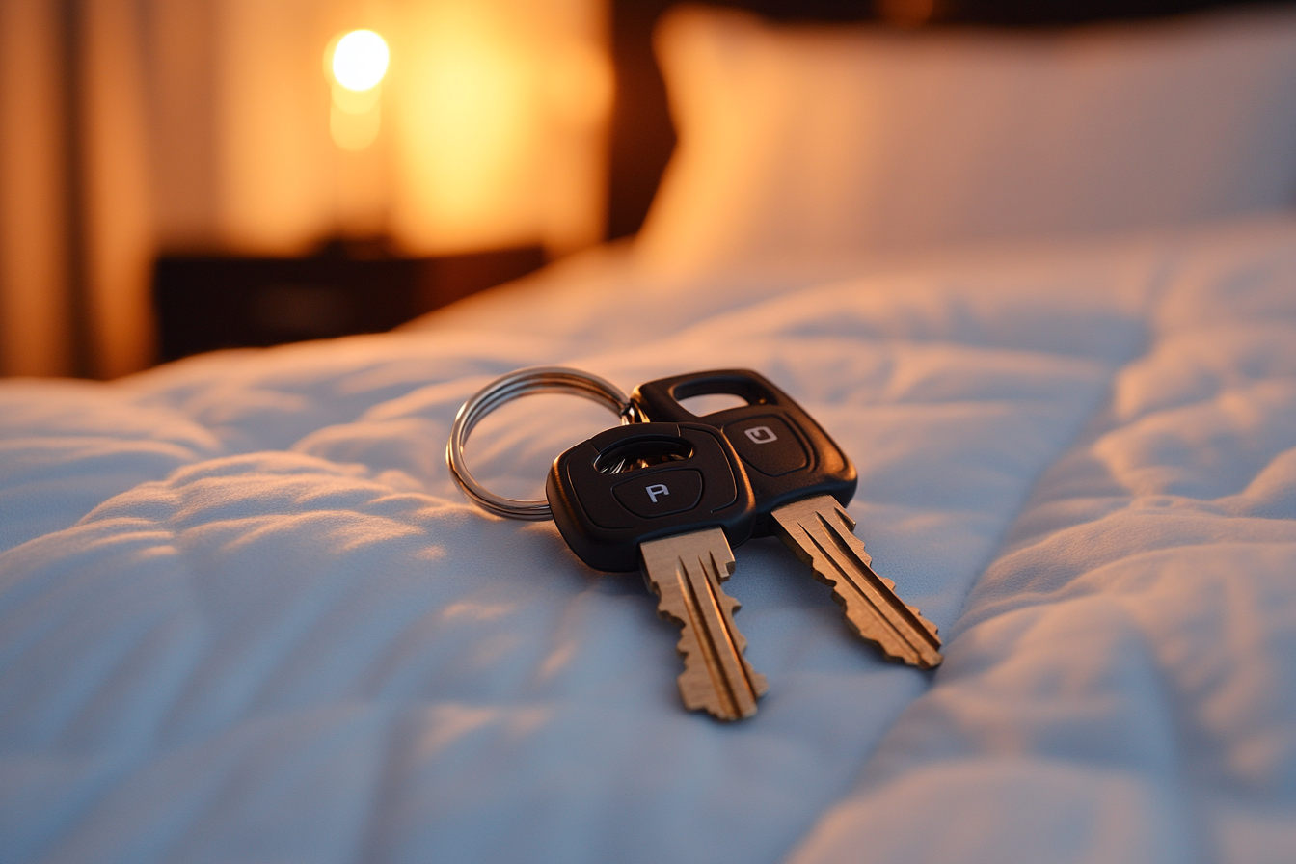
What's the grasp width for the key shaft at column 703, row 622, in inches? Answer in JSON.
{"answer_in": 0.5}
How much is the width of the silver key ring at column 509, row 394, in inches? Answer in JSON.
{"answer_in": 1.3}
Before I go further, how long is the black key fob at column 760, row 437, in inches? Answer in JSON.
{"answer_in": 1.7}
